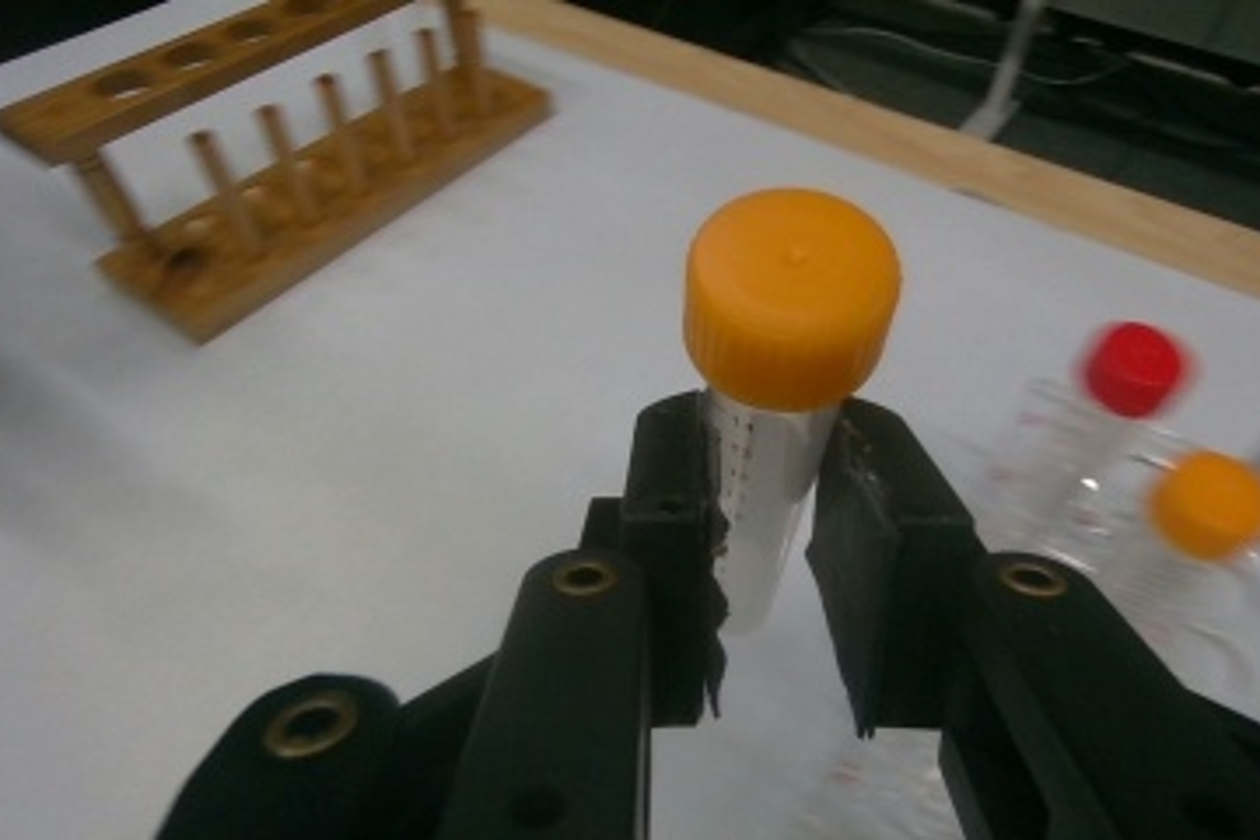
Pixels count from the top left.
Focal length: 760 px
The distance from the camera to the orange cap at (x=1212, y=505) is 14.8 cm.
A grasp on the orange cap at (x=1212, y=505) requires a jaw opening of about 2.1 cm.
